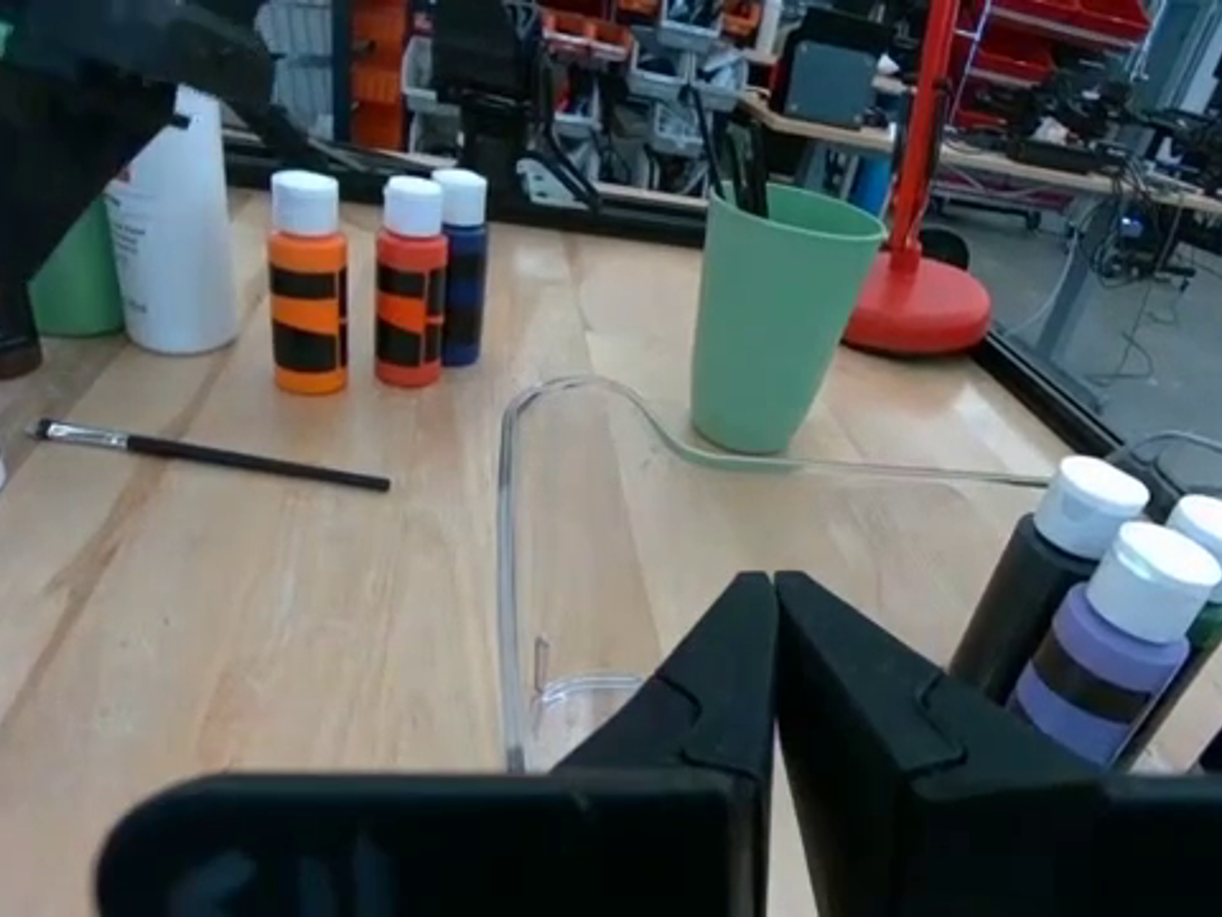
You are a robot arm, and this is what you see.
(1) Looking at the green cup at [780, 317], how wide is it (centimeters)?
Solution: Something like 7.0 cm.
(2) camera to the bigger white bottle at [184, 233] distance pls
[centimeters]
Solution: 36.5 cm, roughly.
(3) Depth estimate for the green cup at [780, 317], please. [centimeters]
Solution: Close to 38.6 cm.
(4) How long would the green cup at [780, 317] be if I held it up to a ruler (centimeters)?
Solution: It's 13.6 cm long.
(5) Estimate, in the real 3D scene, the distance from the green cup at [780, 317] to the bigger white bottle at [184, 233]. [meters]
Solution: I'd say 0.270 m.
